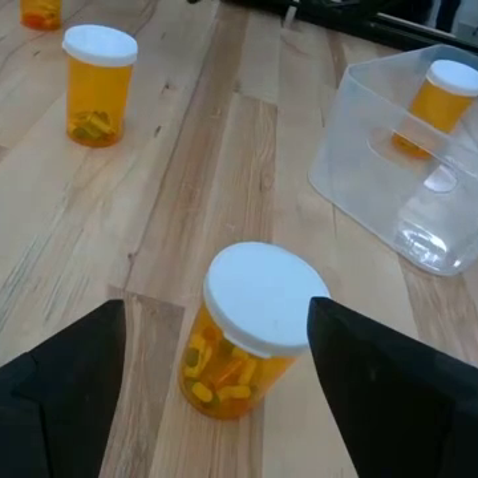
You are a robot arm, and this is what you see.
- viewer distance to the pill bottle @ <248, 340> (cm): 14.2
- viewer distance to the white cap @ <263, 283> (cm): 15.6
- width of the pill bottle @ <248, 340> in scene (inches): 1.5
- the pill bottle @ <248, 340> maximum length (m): 0.077
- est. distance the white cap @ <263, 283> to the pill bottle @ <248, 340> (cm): 2.4
